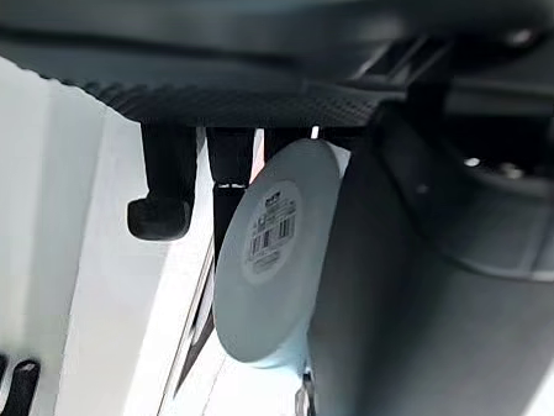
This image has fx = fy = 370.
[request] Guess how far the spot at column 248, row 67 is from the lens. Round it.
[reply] I'd estimate 5 centimetres.
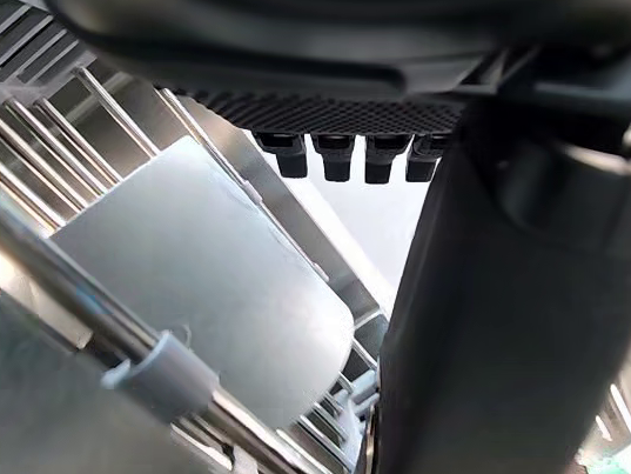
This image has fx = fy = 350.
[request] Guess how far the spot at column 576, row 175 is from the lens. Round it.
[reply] I'd estimate 4 centimetres.
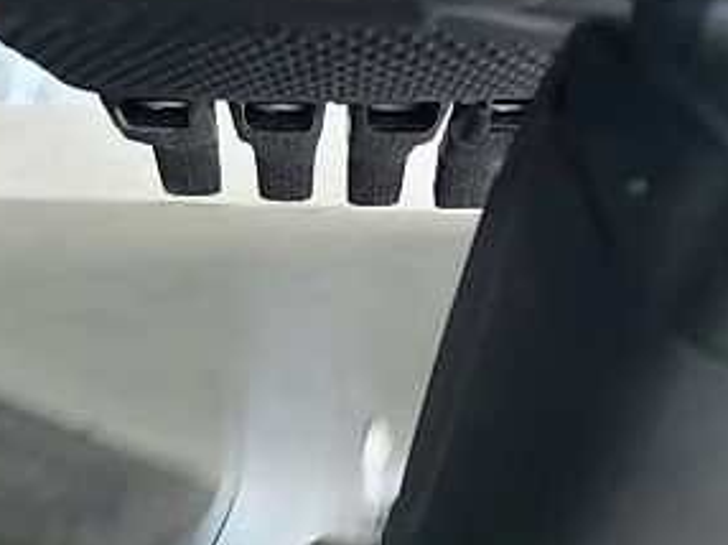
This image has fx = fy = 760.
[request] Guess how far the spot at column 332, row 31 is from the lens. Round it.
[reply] I'd estimate 7 centimetres.
